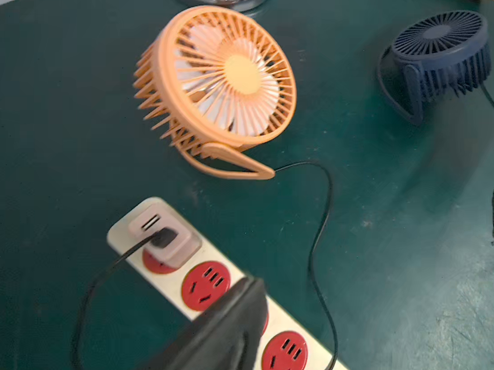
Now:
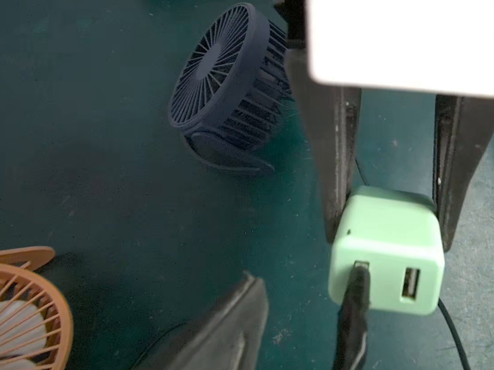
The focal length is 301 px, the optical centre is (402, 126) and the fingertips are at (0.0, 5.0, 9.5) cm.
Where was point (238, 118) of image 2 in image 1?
[432, 76]
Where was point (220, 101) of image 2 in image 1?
[439, 58]
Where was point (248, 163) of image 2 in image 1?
[411, 107]
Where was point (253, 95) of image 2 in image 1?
[447, 70]
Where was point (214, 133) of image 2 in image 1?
[419, 73]
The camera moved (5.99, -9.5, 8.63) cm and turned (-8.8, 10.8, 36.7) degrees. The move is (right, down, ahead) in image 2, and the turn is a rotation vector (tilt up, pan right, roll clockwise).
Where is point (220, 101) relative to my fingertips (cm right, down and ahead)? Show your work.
Match in image 1: (439, 58)
Lens distortion: small
Without the rotation = (439, 58) rotated by (8.8, -10.8, -36.7) degrees = (320, 18)
Disparity in x = 320 - 220 = 100 px
Pixels from centre = 320 - 402 = -82 px
Depth = (focal length × move right - pixels from centre × move ahead) / disparity = (301 × 5.99 - (-82) × 8.63) / 100 = (1802.99 - (-707.66)) / 100 = 2510.65 / 100 = 25.1 cm
Right of the camera ≈ -15.2 cm
Down from the camera ≈ -1.9 cm
From the fingertips = (right, down, depth) - fingertips = (-15.2, -1.9, 25.1) - (0.0, 5.0, 9.5) = (-15.2, -6.9, 15.6) cm
Between the fingers? no
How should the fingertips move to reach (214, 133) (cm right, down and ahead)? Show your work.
Match in image 1: (419, 73)
Lens distortion: small
Without the rotation = (419, 73) rotated by (8.8, -10.8, -36.7) degrees = (313, 44)
Disparity in x = 313 - 214 = 99 px
Pixels from centre = 313 - 402 = -89 px
Depth = (focal length × move right - pixels from centre × move ahead) / disparity = (301 × 5.99 - (-89) × 8.63) / 99 = (1802.99 - (-768.07)) / 99 = 2571.06 / 99 = 26.0 cm
Right of the camera = (x - centre x) × depth / focal length = (214 - 402) × 26.0 / 301 = -16.2 cm
Down from the camera = (y - centre y) × depth / focal length = (133 - 126) × 26.0 / 301 = 0.6 cm
From the fingertips = (right, down, depth) - fingertips = (-16.2, 0.6, 26.0) - (0.0, 5.0, 9.5) = (-16.2, -4.4, 16.5) cm
Between the fingers? no
